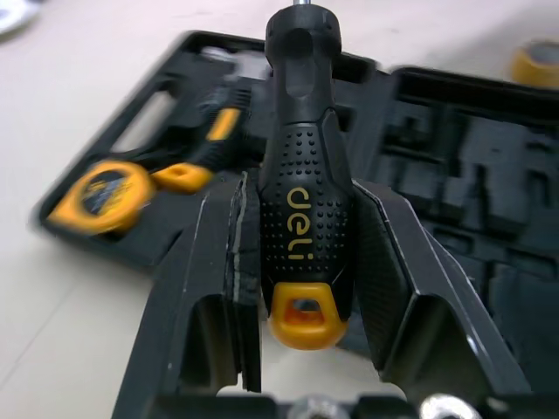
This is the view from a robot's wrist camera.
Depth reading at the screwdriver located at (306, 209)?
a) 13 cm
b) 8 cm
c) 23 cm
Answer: b
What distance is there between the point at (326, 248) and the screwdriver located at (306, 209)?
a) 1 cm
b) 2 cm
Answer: a
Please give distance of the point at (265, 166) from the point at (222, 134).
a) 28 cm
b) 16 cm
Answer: b
